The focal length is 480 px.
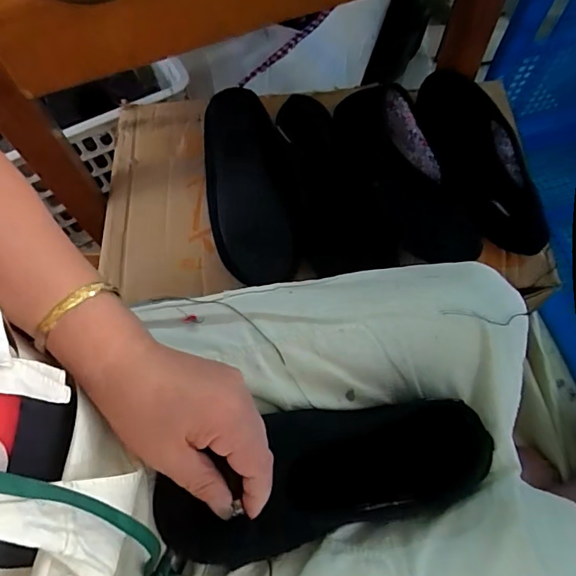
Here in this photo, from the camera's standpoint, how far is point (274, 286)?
1.436 feet

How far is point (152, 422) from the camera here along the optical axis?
272 mm

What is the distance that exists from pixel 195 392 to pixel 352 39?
2.866ft

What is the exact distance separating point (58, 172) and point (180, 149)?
160 millimetres

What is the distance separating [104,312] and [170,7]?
290 millimetres

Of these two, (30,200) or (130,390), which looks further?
(30,200)

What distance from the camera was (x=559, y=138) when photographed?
0.923 meters

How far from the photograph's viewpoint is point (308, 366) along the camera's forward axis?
0.386 metres

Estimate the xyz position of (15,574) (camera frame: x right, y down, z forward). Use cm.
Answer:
(-12.7, 13.4, 22.5)

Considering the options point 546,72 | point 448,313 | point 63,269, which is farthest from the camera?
point 546,72

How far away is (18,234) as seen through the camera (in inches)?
11.34

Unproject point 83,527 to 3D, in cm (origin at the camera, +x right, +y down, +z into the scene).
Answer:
(-9.2, 10.7, 21.5)

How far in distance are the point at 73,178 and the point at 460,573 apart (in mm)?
538

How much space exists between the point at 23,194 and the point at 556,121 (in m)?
0.952

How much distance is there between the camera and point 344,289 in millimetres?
423

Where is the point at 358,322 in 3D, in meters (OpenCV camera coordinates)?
(0.058, 0.028, 0.392)

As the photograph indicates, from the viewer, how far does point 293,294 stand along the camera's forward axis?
425 millimetres

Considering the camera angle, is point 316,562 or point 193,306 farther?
point 193,306

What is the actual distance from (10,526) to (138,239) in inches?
18.34

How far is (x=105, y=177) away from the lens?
0.810 m

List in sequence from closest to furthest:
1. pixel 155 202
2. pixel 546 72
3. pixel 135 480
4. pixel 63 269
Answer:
pixel 135 480 < pixel 63 269 < pixel 155 202 < pixel 546 72

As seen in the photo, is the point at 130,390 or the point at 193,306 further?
the point at 193,306

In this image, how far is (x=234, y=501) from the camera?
0.304m
